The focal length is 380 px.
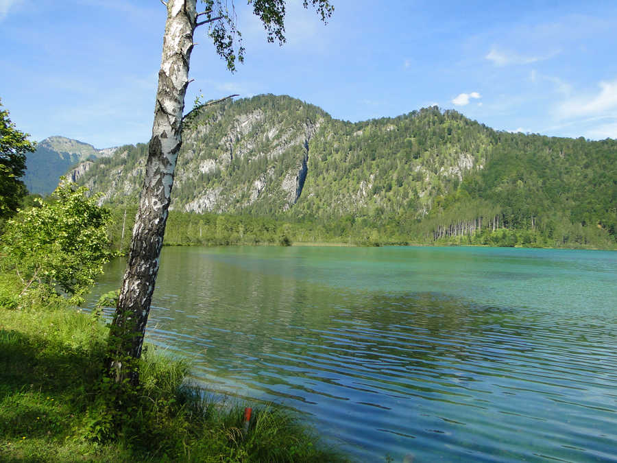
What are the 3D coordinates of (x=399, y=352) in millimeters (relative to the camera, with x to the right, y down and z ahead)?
(4109, 5489, 17188)

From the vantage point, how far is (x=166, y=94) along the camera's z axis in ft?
22.9

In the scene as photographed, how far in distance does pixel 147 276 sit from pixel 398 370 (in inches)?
431

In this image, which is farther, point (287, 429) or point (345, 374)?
point (345, 374)

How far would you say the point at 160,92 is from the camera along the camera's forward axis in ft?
23.0

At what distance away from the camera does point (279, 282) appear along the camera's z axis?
44250 mm

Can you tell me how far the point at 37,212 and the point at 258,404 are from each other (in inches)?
549

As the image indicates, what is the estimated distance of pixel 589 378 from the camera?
14.1 meters

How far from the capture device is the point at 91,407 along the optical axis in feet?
21.6

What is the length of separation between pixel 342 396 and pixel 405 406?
186cm

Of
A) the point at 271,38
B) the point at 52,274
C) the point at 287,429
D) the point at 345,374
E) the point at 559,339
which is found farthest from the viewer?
the point at 559,339

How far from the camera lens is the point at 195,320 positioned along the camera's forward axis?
23.3 metres

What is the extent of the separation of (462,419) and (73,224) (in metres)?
18.1

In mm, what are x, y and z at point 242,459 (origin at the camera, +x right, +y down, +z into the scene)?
(-1102, 3791, 6328)

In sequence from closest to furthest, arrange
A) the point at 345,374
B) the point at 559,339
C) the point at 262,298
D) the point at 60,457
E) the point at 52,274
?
the point at 60,457 < the point at 345,374 < the point at 52,274 < the point at 559,339 < the point at 262,298

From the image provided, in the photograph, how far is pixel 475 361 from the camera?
633 inches

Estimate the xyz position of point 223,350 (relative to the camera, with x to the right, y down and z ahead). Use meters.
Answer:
(-3.74, 5.22, 16.64)

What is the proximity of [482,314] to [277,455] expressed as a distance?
24.8 meters

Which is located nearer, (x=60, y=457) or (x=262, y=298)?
(x=60, y=457)

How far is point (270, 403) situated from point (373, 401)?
3.09 m

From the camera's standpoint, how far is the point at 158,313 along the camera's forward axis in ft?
83.0

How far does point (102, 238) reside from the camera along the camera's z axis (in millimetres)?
19625
